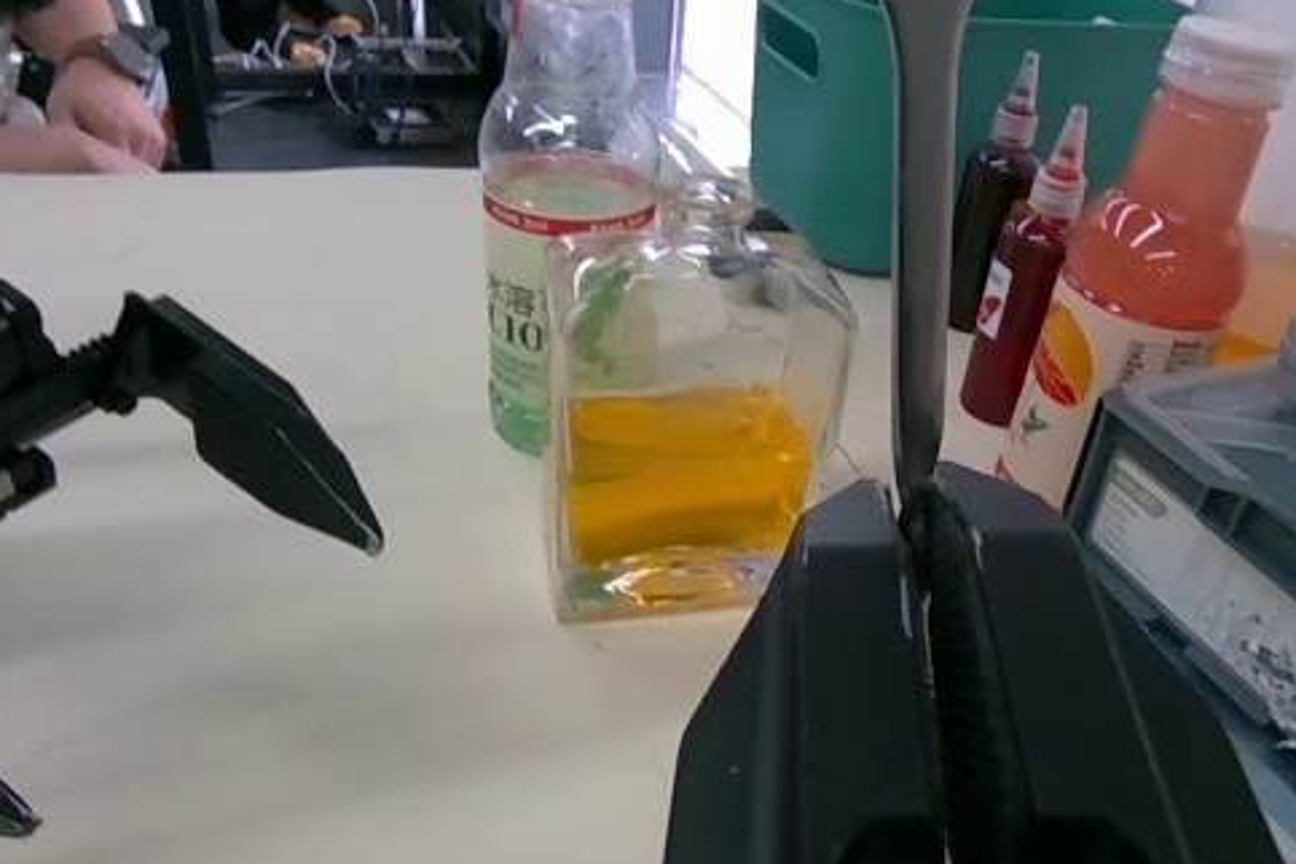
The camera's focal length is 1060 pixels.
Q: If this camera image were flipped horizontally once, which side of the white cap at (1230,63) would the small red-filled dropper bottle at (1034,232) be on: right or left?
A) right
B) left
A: A
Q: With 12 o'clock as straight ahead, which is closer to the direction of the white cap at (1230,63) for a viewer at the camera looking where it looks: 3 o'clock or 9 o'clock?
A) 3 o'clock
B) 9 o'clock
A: A
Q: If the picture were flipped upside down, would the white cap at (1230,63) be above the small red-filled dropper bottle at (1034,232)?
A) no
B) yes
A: A
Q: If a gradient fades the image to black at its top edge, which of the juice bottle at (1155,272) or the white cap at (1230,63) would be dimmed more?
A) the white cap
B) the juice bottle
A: A
